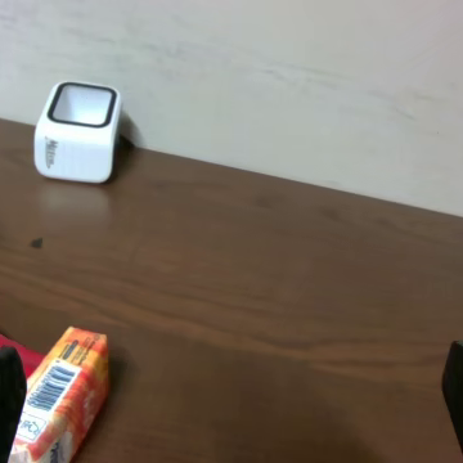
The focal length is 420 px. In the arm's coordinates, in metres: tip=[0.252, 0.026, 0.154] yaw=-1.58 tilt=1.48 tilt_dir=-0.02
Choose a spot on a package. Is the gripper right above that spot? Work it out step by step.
Package: at (67, 392)
Going straight down, the gripper lands: below the image
Gap right in the image ≈ -0.066 m
Gap up in the image ≈ 0.074 m
Image right, in the arm's axes = (cos(yaw), sin(yaw)) = (cos(-1.58), sin(-1.58)) = (-0.009, -1.000)
Image up, in the arm's axes = (-sin(yaw), cos(yaw)) = (1.000, -0.009)
Move = gap right * image right + gap up * image up = -0.066 * (-0.009, -1.000) + 0.074 * (1.000, -0.009) = (0.075, 0.065) m
New position = tip + move = (0.252, 0.026) + (0.075, 0.065) = (0.327, 0.091) m
Length of the move = sqrt(0.075^2 + 0.065^2) = 0.099 m
Lined up (within 0.02 m)? 0.099 >= 0.02, so no
